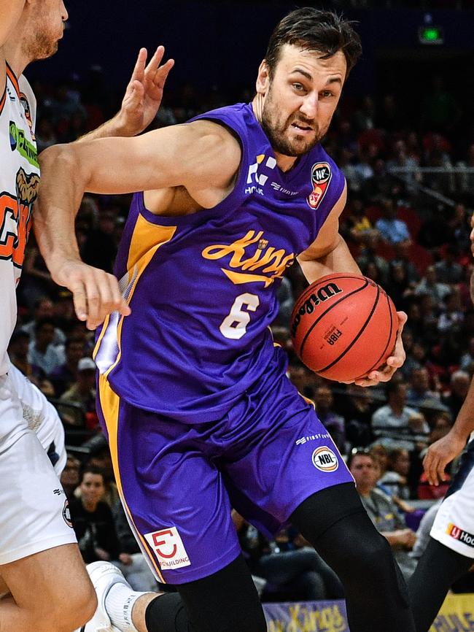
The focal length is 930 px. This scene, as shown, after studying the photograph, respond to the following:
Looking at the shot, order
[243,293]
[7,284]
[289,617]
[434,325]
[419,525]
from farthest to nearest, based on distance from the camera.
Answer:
[434,325]
[419,525]
[289,617]
[243,293]
[7,284]

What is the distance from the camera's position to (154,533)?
3.36 metres

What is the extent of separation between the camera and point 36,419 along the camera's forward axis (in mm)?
3725

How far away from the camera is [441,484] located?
8672 millimetres

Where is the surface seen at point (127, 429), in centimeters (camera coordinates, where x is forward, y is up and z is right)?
(344, -42, -40)

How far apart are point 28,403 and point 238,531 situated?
10.9ft

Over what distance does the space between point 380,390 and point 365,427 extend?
188 cm

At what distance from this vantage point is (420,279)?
1314 centimetres

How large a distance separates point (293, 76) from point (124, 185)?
0.84 m

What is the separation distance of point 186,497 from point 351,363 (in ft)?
2.68

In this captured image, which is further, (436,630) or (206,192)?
(436,630)

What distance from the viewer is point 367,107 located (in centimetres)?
1661

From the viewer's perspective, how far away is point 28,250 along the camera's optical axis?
9.81 meters

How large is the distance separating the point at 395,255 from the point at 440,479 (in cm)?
901

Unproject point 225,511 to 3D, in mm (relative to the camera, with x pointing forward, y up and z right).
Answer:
(3359, -705, -41)

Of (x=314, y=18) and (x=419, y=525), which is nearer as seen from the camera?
(x=314, y=18)

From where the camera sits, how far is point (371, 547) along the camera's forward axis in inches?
122

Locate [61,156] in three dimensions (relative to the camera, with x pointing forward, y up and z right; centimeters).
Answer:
(295, 50, -55)

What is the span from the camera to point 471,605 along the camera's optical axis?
19.8 ft

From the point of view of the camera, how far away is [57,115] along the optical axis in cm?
1358

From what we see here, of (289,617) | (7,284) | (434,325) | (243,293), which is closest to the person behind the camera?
(7,284)

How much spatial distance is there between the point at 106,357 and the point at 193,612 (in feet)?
3.21

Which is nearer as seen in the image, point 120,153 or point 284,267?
point 120,153
